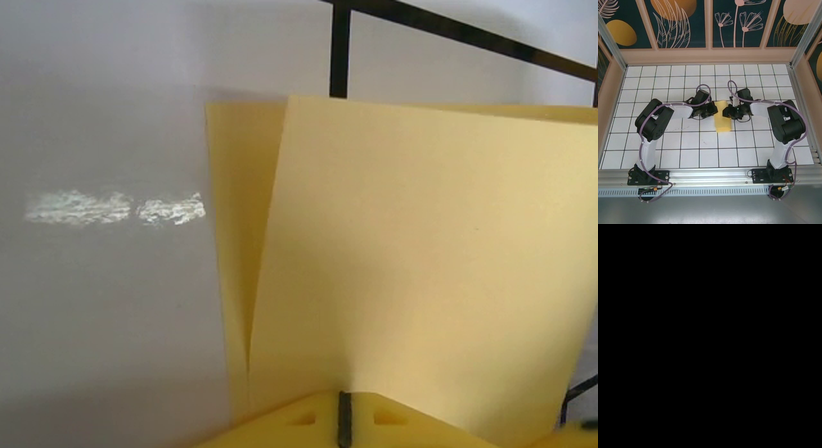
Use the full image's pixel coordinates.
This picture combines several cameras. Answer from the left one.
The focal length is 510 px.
What is the true 3D distance from the paper at <442, 268> to the spot at <61, 346>? Tell me briefly.
Close to 6.6 cm.
What is the true 3D distance from the spot at <61, 248> to the spot at <314, 210>? Tell me briefly.
Close to 3.7 cm.
What is the true 3D distance from the spot at <577, 377> to the spot at <231, 427>? Tell me briefly.
Close to 13.0 cm.
What is the true 3D distance from the spot at <124, 299> to the spot at <506, 392>? Tell me briefly.
Close to 9.2 cm.
The spot at <506, 392> and the spot at <231, 427>: which is further from the camera? Tell me briefly.
It would be the spot at <506, 392>.
how far away is the spot at <314, 210> from the camera in this shot
Tell me briefly.
Its depth is about 8.2 cm.
From this vantage point, how far off is the paper at <442, 268>? Tell me briefly.
Roughly 9.7 cm from the viewpoint.
does the spot at <61, 248> sit further than 8 cm away from the lens
no
